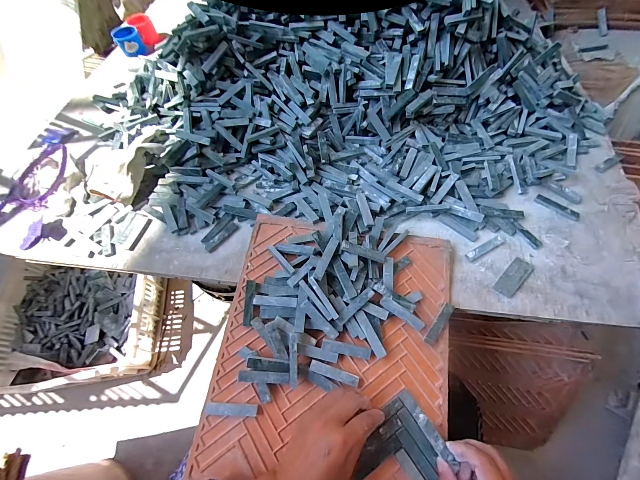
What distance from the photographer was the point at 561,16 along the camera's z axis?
68.3cm

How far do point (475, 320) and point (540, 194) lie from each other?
271 mm

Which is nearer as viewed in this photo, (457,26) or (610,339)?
(457,26)

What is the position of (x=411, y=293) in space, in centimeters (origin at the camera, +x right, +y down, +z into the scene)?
(12.8, 7.5, 39.5)

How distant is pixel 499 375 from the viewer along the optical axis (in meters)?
0.583

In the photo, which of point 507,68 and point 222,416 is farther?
point 507,68

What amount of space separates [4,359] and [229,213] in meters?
0.696

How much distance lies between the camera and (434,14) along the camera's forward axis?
1.488 ft

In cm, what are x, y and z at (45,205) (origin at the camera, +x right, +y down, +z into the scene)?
(-44.0, -5.6, 44.9)

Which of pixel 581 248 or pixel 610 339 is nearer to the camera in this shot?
pixel 581 248

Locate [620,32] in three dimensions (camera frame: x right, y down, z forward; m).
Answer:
(0.702, -0.483, 0.654)

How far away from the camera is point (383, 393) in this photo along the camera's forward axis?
0.357m

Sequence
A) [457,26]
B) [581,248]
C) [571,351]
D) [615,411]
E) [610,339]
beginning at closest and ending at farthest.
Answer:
1. [581,248]
2. [457,26]
3. [571,351]
4. [615,411]
5. [610,339]

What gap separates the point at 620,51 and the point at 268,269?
92.1 centimetres

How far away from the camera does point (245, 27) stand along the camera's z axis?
1.596 ft

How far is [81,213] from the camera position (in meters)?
0.463

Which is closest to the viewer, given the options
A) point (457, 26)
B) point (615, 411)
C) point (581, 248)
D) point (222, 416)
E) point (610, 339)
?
point (222, 416)

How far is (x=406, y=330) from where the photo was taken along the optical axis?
14.99 inches

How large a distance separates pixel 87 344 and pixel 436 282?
85.3 cm

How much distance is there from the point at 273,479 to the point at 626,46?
107.0 centimetres

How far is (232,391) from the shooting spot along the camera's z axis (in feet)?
1.225

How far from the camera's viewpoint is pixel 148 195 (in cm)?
48.0

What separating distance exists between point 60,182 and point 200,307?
1.665ft
